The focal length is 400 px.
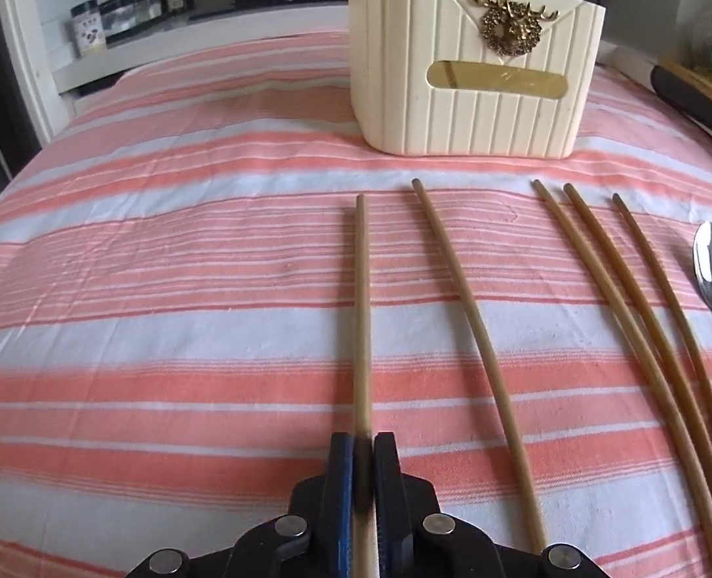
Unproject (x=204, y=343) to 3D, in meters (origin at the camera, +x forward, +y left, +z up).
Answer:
(0.152, 0.060, -0.021)

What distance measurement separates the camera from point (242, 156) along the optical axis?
0.26 metres

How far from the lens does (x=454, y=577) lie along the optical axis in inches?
2.15

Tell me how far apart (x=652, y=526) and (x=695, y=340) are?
0.10m

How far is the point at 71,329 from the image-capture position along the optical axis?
0.520 ft

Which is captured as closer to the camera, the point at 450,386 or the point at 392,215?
the point at 450,386

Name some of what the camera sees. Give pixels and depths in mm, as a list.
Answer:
- pale wooden chopstick (360, 316): 158 mm
- cream ribbed holder (474, 67): 212 mm

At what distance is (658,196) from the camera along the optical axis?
0.24m

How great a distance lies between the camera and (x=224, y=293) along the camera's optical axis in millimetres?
170

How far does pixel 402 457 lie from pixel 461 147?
206mm

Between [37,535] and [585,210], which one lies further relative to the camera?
[585,210]

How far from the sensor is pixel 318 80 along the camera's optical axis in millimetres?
373

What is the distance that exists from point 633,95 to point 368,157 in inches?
20.00

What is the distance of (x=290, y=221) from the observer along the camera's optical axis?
0.671 ft

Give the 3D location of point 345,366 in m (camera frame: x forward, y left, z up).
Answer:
(0.145, 0.004, -0.028)

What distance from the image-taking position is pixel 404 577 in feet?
0.19

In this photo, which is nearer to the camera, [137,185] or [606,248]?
[606,248]

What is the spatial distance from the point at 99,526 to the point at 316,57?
1.664 ft
